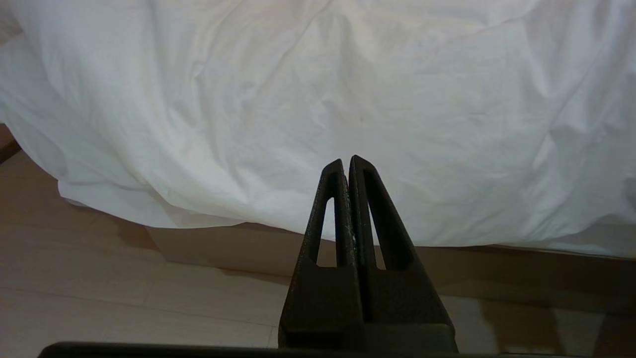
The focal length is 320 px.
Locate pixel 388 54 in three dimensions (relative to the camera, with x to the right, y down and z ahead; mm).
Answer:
(76, -147, 364)

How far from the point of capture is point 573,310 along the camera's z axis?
737 millimetres

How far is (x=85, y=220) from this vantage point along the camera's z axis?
3.221 ft

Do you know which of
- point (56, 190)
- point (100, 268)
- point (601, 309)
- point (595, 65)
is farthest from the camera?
point (56, 190)

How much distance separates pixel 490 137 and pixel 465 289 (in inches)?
20.36

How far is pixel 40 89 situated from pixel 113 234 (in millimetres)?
545

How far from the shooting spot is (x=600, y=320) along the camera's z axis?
727 millimetres

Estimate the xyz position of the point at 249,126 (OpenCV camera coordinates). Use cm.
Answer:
(-8.1, -6.5, 36.4)

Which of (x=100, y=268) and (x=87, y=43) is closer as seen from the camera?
(x=87, y=43)

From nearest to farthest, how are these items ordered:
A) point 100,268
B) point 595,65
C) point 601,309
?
point 595,65 → point 601,309 → point 100,268

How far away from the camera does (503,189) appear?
34.7cm

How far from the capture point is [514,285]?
69.1cm

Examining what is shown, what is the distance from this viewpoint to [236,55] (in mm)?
381

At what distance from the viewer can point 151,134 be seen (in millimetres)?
348

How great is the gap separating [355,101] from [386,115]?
0.04 metres

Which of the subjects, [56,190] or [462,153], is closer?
[462,153]

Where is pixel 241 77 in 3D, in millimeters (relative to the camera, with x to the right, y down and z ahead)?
(-92, -124, 373)

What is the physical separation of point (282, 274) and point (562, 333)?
645mm

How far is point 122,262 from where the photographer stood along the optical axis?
87.6 cm

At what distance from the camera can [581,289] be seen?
66.0cm

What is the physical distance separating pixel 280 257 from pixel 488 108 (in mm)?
559

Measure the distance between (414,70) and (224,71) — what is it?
0.705 feet

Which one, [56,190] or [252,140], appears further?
[56,190]
